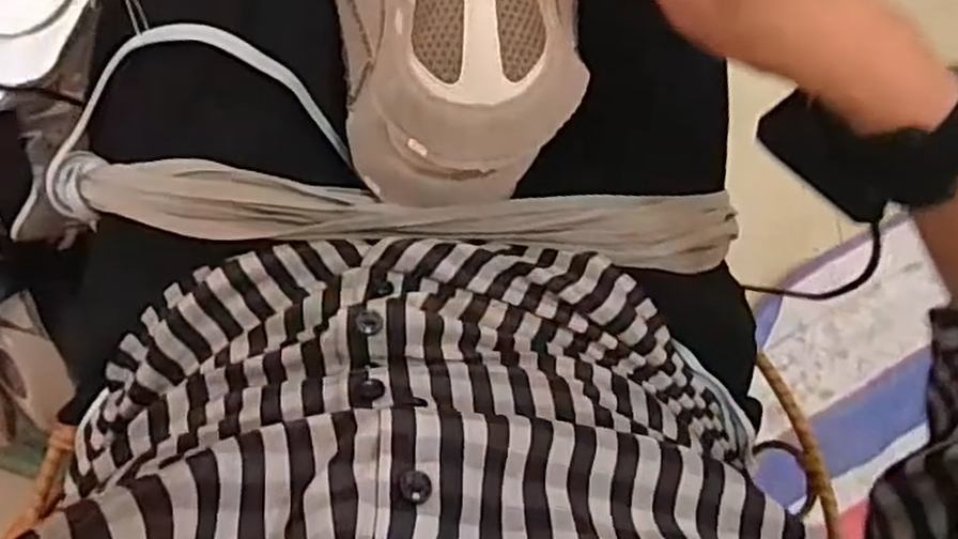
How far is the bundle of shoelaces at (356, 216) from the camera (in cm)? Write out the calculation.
Opposite edges: (55, 190), (733, 237)
Physical span: about 36.0 cm
Span in the image = sqrt((733 - 55)^2 + (237 - 190)^2) = 680 px
Focal length: about 760 px
Depth = focal length * physical span / span in the image = 760 * 36.0 / 680 = 40.2 cm
